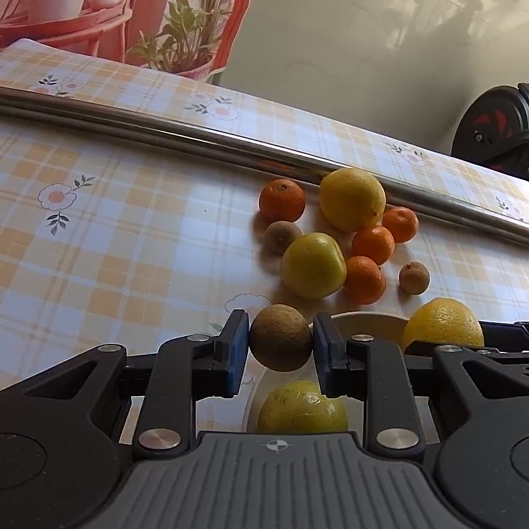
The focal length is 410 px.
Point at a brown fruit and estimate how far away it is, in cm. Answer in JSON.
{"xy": [280, 336], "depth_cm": 13.3}
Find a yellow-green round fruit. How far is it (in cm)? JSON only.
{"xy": [296, 408], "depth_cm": 18.3}
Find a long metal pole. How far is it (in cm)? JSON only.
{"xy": [70, 114], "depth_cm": 33.3}
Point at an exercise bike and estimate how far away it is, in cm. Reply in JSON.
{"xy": [508, 131], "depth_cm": 119.2}
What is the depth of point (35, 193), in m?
0.28
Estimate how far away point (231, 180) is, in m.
0.37
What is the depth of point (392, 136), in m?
1.63
